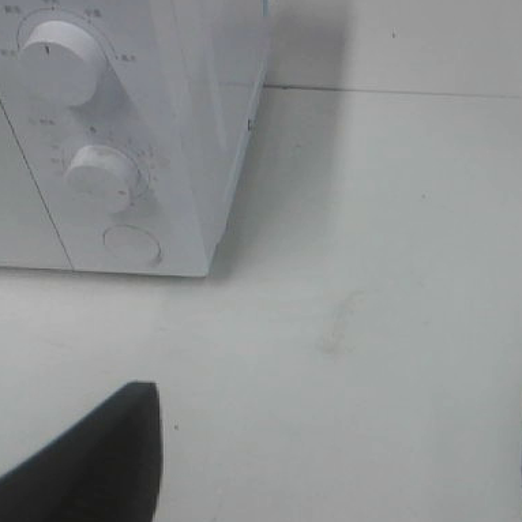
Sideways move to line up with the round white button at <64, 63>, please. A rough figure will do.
Left 5 inches

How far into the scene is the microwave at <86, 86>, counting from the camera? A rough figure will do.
Approximately 13 inches

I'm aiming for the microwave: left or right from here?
Left

